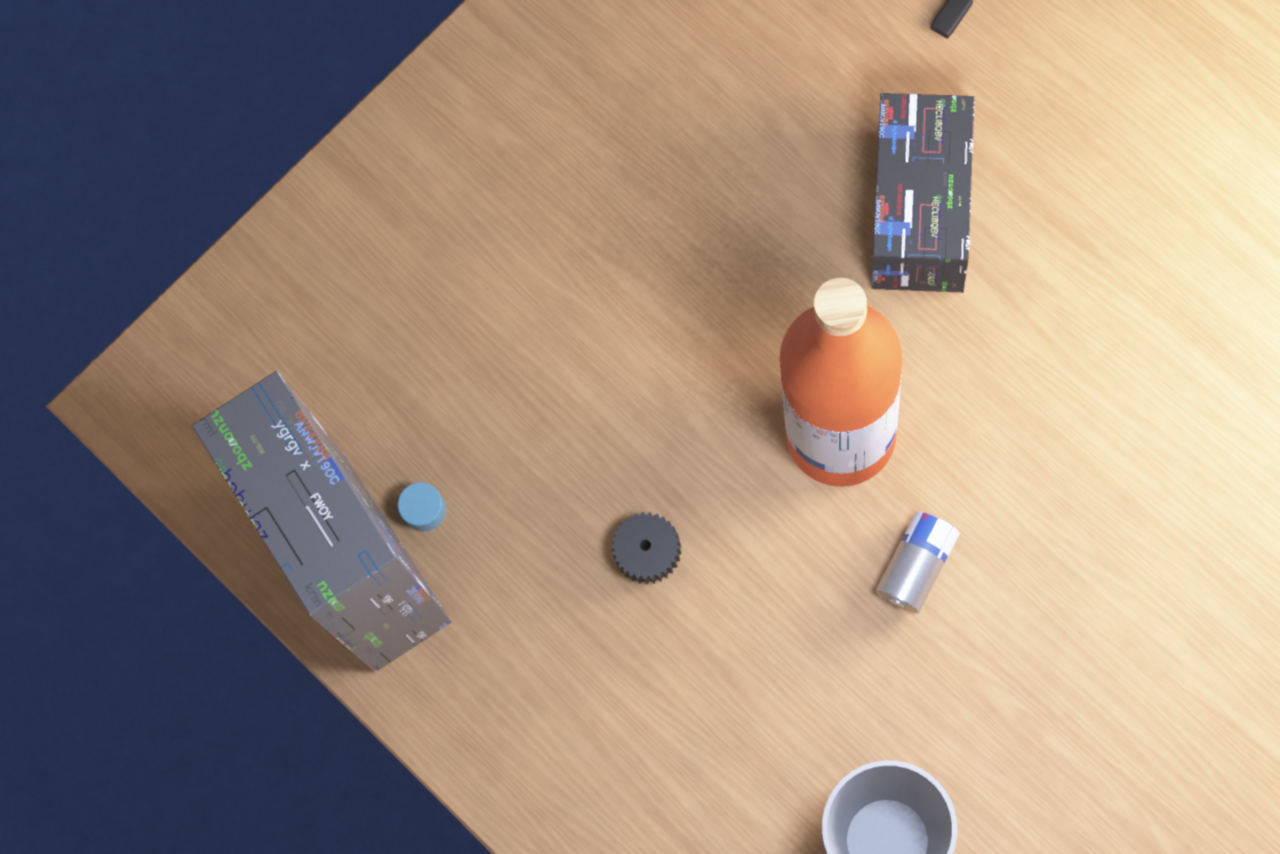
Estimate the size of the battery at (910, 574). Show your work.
Physical size ≈ 6.5 cm
Opposite edges: (895, 605), (939, 519)
Size in pixels = √((939 − 895)² + (605 − 519)²) = 97 px
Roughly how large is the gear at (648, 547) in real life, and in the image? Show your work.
Physical size ≈ 4.7 cm
Opposite edges: (612, 553), (680, 543)
Size in pixels = √((680 − 612)² + (553 − 543)²) = 69 px
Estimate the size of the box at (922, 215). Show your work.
Physical size ≈ 13.4 cm
Opposite edges: (919, 290), (927, 94)
Size in pixels = √((927 − 919)² + (290 − 94)²) = 196 px
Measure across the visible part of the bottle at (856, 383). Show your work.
Physical size ≈ 7.3 cm
Opposite edges: (781, 378), (899, 386)
Size in pixels = √((899 − 781)² + (386 − 378)²) = 118 px
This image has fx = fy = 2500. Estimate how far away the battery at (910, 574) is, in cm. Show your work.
Distance from the camera = focal length × physical size / size in pixels = 2500 × 6.5 / 97 = 167.5 cm
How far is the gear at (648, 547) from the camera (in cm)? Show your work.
Distance from the camera = focal length × physical size / size in pixels = 2500 × 4.7 / 69 = 170.3 cm
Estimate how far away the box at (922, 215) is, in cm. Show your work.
Distance from the camera = focal length × physical size / size in pixels = 2500 × 13.4 / 196 = 170.9 cm
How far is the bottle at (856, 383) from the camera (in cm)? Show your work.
Distance from the camera = focal length × physical size / size in pixels = 2500 × 7.3 / 118 = 154.7 cm
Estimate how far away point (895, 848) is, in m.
1.65
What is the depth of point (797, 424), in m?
1.60
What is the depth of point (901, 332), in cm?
174.2
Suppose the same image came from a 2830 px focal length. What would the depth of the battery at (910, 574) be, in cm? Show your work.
Distance from the camera = focal length × physical size / size in pixels = 2830 × 6.5 / 97 = 189.6 cm
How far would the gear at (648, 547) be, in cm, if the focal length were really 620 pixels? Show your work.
Distance from the camera = focal length × physical size / size in pixels = 620 × 4.7 / 69 = 42.2 cm
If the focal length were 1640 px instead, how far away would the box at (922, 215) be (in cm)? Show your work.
Distance from the camera = focal length × physical size / size in pixels = 1640 × 13.4 / 196 = 112.1 cm
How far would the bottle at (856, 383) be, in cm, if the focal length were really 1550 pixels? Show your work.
Distance from the camera = focal length × physical size / size in pixels = 1550 × 7.3 / 118 = 95.9 cm
